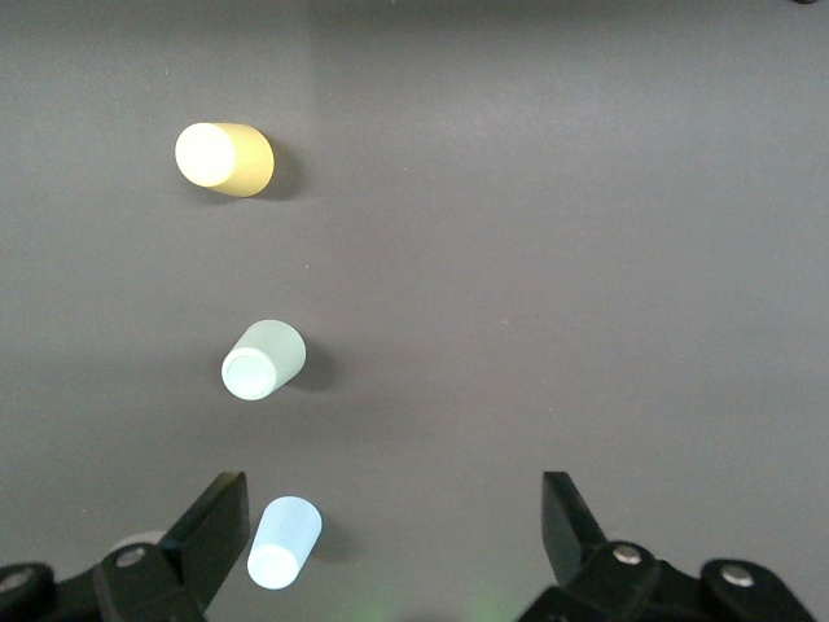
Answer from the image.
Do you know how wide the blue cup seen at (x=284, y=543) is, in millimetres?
67 millimetres.
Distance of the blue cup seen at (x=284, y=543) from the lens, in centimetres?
55.0 centimetres.
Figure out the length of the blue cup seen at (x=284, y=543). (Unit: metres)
0.107 metres.
